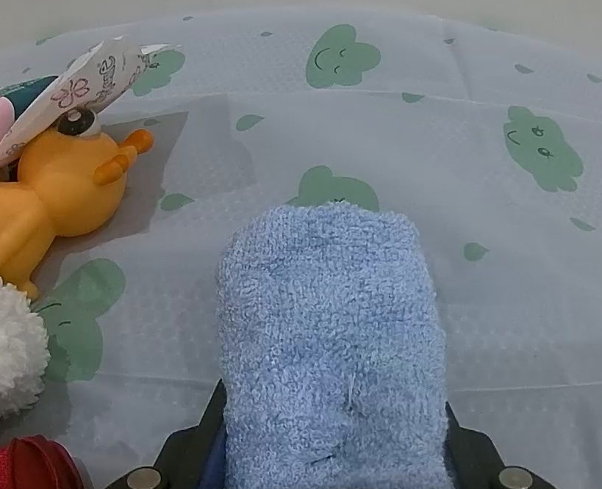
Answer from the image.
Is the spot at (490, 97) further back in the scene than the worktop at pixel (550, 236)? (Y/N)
Y
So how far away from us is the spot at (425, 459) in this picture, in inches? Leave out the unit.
3.1
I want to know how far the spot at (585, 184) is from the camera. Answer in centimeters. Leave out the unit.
18.6
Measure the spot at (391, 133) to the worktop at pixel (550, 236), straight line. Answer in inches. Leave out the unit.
3.5
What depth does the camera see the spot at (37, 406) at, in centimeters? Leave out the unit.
11.8
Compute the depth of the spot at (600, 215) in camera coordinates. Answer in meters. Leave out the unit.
0.171
